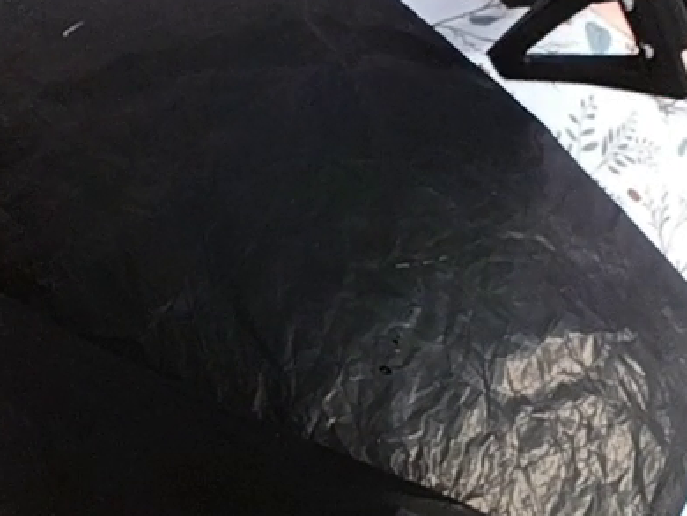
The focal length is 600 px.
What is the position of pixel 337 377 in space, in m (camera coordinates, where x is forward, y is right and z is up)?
(0.217, -0.003, -0.044)

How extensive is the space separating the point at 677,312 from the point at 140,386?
0.255 m

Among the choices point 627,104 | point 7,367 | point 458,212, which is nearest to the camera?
point 7,367

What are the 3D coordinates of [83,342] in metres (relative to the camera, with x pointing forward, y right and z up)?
(0.191, -0.089, -0.029)

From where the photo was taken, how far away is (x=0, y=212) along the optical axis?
0.192 meters

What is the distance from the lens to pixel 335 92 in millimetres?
240

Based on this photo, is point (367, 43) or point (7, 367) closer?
point (7, 367)

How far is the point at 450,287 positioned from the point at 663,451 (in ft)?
0.469

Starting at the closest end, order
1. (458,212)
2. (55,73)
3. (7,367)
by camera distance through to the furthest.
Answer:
1. (7,367)
2. (55,73)
3. (458,212)

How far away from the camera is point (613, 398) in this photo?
0.831ft

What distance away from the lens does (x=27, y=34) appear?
205 mm

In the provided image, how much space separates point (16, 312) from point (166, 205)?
0.066 meters

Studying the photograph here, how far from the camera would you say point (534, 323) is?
248 mm

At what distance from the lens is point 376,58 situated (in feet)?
0.817

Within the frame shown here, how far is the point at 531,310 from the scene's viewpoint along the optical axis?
0.814 ft

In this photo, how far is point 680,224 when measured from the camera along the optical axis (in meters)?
0.289

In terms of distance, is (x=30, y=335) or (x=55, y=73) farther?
(x=55, y=73)

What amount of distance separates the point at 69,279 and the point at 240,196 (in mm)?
69

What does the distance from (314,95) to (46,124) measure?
106mm

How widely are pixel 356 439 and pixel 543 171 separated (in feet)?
0.482

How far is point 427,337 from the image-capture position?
0.759 ft

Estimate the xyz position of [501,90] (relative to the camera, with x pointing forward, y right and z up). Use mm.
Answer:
(267, 73, 79)

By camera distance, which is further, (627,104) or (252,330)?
(627,104)
